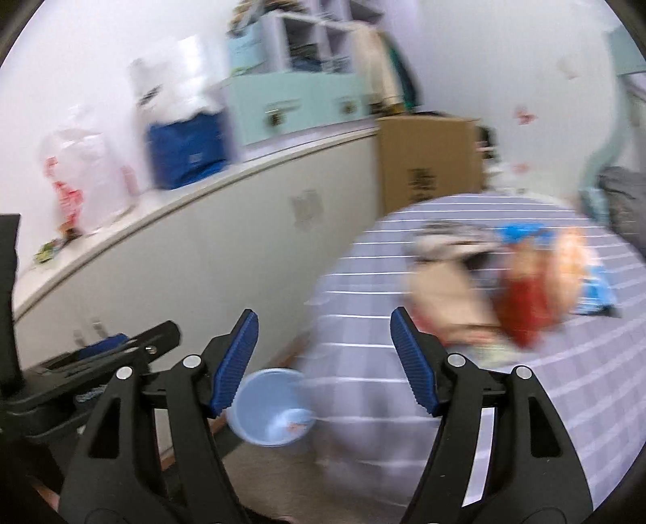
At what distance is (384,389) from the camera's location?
158 millimetres

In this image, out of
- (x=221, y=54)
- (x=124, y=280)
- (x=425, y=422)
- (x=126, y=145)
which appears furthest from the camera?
(x=221, y=54)

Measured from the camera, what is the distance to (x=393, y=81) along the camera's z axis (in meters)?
1.029

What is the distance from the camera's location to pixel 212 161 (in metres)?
0.707

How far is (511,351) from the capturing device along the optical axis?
15.2cm

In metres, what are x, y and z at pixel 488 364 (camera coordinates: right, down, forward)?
(0.127, 0.091, 0.147)

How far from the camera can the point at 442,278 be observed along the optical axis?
0.206 metres

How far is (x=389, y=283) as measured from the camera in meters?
0.261

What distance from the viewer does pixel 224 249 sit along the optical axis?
2.097 feet

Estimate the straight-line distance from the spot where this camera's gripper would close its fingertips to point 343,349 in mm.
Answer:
85

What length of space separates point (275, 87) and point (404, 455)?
0.942 m

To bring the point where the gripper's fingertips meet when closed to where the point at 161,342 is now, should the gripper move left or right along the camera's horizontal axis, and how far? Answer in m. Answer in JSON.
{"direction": "left", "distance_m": 0.101}

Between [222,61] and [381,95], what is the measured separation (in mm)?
809

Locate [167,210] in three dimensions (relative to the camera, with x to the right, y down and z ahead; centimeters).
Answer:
(-36.2, -8.8, 49.1)

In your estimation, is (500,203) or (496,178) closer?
(500,203)

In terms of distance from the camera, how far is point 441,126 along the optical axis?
0.842m

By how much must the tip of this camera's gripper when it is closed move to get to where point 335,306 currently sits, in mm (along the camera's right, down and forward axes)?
(10, 21, 116)

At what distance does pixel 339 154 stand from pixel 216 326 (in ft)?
2.447

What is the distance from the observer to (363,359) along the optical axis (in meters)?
0.185

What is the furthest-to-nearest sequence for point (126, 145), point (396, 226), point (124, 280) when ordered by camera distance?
point (126, 145), point (124, 280), point (396, 226)

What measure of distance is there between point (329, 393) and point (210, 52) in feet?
4.269

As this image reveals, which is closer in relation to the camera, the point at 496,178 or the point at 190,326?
the point at 190,326

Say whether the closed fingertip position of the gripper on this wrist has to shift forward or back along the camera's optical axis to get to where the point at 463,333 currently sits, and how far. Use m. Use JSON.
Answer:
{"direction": "forward", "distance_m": 0.033}

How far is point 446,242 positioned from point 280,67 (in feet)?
2.847

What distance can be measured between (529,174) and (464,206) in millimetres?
1376

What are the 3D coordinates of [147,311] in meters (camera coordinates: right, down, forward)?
(-0.435, 0.156, 0.486)

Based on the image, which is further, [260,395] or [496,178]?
[496,178]
